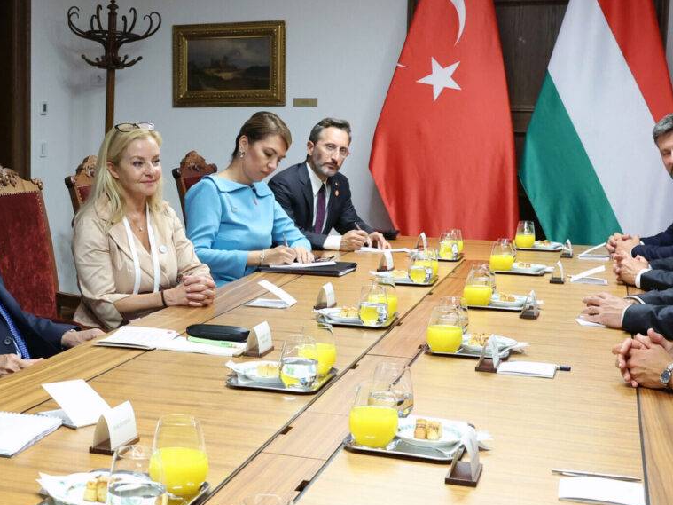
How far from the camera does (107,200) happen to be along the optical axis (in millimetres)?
3073

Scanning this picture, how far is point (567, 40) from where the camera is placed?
17.8ft

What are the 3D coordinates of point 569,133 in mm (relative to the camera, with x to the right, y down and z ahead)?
(1375, -701, 5429)

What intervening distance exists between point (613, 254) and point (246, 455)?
3.03m

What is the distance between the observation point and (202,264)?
134 inches

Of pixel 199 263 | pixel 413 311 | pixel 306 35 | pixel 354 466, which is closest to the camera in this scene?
pixel 354 466

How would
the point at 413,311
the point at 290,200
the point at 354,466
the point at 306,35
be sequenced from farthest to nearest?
the point at 306,35 → the point at 290,200 → the point at 413,311 → the point at 354,466

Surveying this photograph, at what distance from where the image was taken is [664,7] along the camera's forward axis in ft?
17.4

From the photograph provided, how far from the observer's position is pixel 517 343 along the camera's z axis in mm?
2302

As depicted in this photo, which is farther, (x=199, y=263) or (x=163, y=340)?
(x=199, y=263)

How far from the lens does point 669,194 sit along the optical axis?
206 inches

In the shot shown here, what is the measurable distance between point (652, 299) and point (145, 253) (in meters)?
1.66

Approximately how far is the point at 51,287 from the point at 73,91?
334 cm

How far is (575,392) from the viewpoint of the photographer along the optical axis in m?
1.97

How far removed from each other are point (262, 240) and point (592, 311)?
5.49 ft

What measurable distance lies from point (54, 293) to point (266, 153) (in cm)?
102

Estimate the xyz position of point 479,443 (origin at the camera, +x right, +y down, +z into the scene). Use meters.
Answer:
(0.25, 0.33, 1.59)

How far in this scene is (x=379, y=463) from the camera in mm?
1520

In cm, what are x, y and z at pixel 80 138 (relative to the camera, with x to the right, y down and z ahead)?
(-182, -81, 654)

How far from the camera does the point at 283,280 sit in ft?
11.1

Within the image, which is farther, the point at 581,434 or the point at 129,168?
the point at 129,168

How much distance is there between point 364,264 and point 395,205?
6.59ft

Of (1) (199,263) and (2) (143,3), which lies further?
(2) (143,3)
